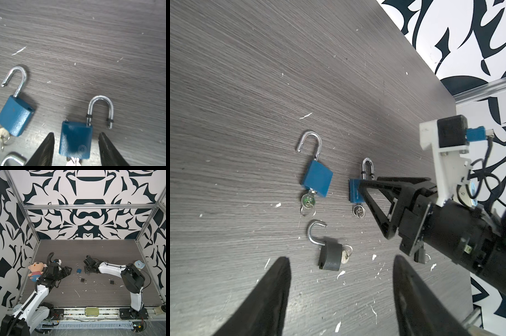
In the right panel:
> Less than 60 cm from the camera: is that where the dark padlock at column 329, row 256 is? Return a boolean.
True
> Less than 10 cm from the camera: is that where pixel column 210, row 283 is? Return a boolean.
False
> Less than 20 cm from the camera: is that where pixel column 387, row 286 is? Return a boolean.
False
> Less than 9 cm from the camera: is that where pixel column 266, row 194 is? Return a boolean.
False
> Less than 20 cm from the camera: is that where pixel column 349, row 243 is? Return a boolean.
False
> Less than 37 cm from the camera: is that where pixel column 495, row 63 is? Return a boolean.
False
> I need to know which is nearer the camera, pixel column 255, row 72 or pixel column 294, row 94.
Pixel column 255, row 72
> Find the distance between pixel column 210, row 283 and the dark padlock at column 329, row 256.
12.7 cm
